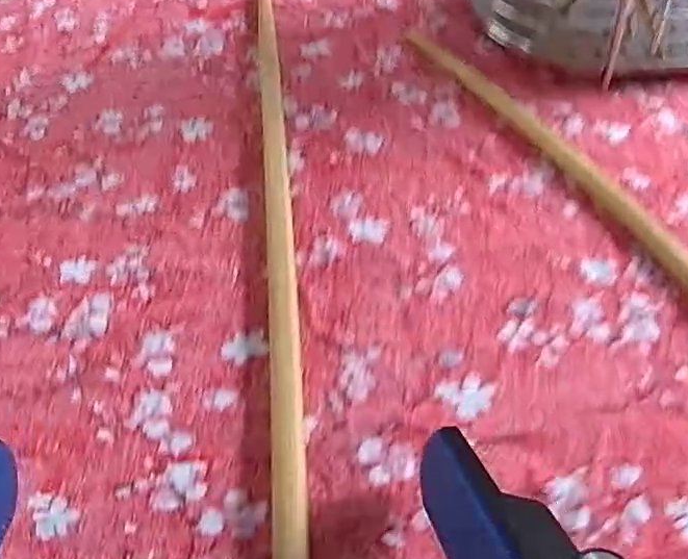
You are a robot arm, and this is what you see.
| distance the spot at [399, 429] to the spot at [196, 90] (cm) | 13.9 |
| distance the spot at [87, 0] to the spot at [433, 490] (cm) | 26.2 |
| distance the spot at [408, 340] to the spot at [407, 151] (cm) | 6.7 |
